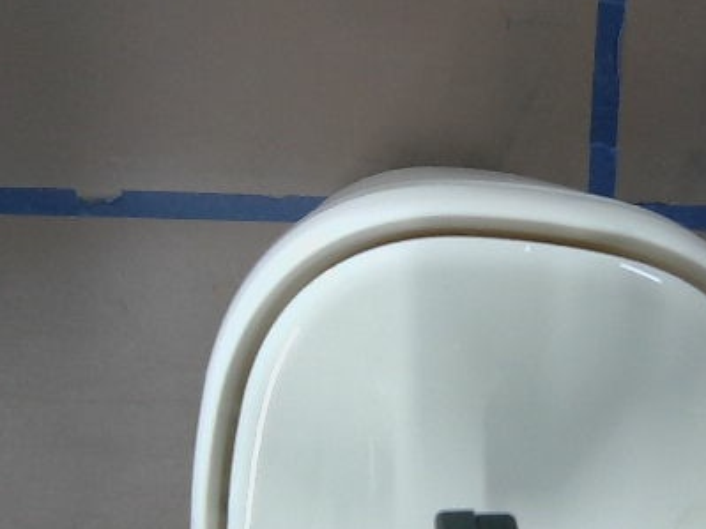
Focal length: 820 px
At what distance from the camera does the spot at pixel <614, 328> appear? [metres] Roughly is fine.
0.16
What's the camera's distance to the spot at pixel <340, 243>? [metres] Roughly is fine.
0.17
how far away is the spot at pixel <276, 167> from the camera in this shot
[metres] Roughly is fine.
0.30
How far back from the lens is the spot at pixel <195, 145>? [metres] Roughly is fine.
0.30
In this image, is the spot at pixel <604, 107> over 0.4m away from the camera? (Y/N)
N
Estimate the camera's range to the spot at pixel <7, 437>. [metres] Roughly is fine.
0.32
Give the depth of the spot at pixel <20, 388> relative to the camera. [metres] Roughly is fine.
0.32
